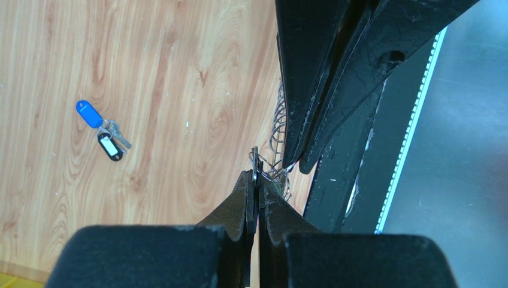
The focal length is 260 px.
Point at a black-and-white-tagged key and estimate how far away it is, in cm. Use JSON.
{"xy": [113, 151], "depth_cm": 40.0}
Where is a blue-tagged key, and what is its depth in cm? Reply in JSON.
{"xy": [88, 113], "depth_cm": 39.3}
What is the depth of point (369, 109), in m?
0.396
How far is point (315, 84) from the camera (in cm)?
9.7
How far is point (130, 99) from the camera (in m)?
0.396
